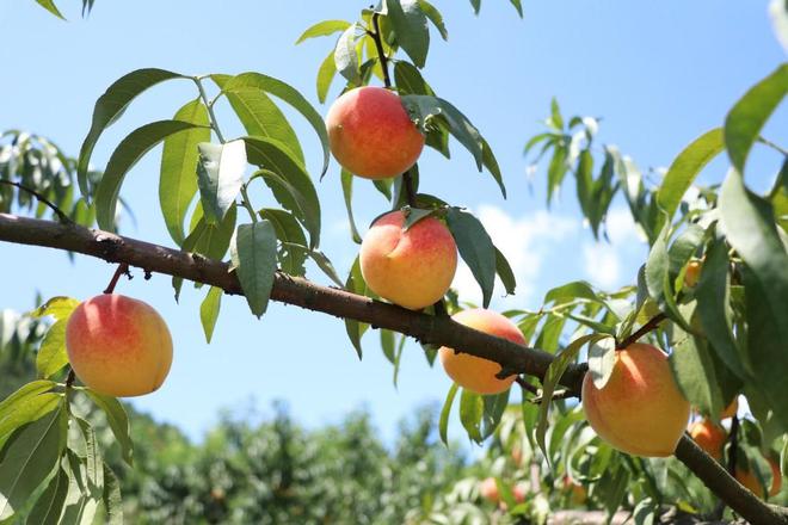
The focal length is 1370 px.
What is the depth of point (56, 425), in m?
0.96
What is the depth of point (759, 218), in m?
0.66
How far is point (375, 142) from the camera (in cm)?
93.0
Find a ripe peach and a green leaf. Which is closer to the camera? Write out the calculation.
Ripe peach: at (638, 403), depth ~ 86.5 cm
Green leaf: at (182, 167), depth ~ 99.3 cm
Compare the depths: 86.5 < 99.3
Closer to the camera: ripe peach
